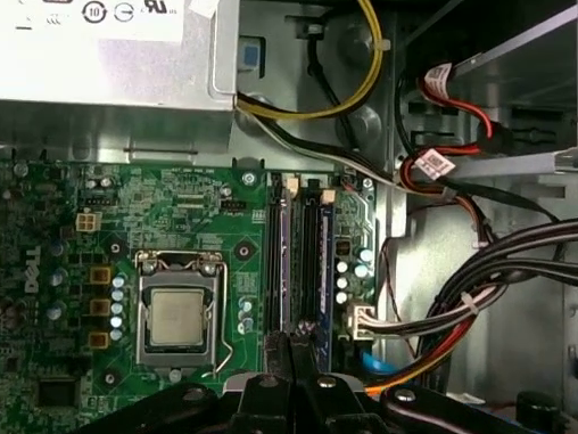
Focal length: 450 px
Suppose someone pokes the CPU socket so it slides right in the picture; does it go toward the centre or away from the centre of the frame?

Toward the centre

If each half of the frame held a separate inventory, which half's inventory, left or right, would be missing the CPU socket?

Right

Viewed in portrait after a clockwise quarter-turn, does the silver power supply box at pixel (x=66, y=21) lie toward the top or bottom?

Top

